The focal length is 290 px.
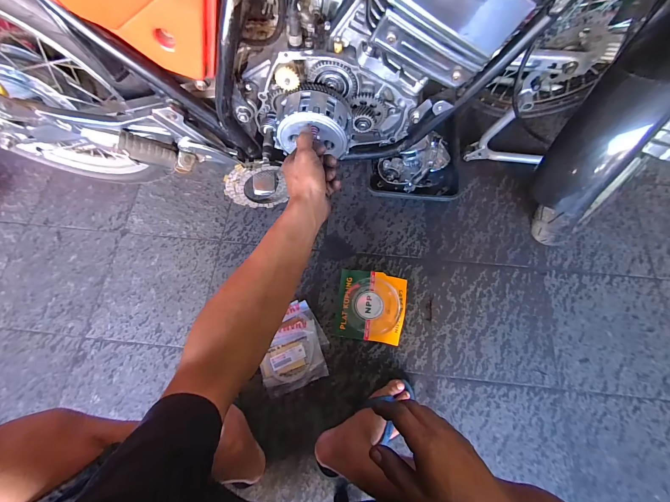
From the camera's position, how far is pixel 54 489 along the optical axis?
0.984 ft

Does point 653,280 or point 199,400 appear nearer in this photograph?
point 199,400

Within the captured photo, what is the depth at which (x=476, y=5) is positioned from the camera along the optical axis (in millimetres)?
313

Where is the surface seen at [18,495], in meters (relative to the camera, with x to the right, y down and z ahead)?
(-0.306, 0.236, 0.284)

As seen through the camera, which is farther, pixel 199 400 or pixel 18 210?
pixel 18 210

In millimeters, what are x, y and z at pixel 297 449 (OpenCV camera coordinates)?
(-86, 452, 670)

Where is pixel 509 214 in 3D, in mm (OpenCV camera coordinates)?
(497, -104, 837)

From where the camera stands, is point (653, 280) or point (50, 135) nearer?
point (50, 135)

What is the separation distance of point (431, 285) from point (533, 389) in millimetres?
325

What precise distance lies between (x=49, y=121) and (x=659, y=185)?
143.2 cm

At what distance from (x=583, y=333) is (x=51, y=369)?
131.9 centimetres

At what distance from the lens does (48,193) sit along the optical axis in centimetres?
90.7

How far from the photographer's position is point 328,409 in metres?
0.694

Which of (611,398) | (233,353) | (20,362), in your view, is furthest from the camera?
(20,362)

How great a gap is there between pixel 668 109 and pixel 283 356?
794mm

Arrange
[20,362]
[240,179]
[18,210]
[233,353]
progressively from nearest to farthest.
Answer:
[233,353] < [240,179] < [20,362] < [18,210]

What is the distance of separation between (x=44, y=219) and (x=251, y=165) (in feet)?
2.572

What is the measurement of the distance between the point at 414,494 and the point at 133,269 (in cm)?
84.9

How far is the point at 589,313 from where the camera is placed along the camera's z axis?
0.737m

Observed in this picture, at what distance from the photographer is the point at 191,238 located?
2.785 ft

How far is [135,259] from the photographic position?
2.712 ft

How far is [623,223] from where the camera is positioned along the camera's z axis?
2.713 ft

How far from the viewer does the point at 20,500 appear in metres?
0.284
